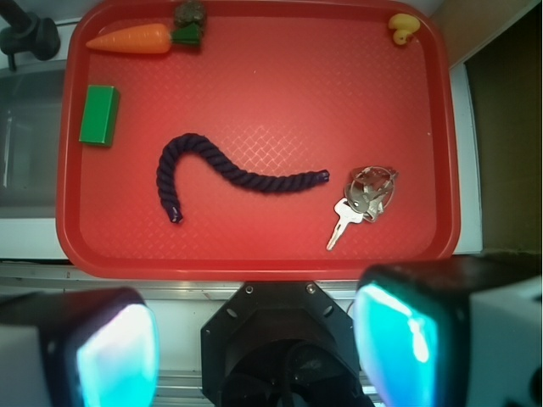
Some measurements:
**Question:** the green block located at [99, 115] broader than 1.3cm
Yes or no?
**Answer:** yes

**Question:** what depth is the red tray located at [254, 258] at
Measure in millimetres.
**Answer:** 278mm

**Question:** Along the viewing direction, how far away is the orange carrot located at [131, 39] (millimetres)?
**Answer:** 275mm

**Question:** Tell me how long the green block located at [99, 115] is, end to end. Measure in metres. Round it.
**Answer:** 0.06m

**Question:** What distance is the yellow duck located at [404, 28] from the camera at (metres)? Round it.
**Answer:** 0.29m

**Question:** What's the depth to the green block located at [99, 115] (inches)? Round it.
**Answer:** 11in

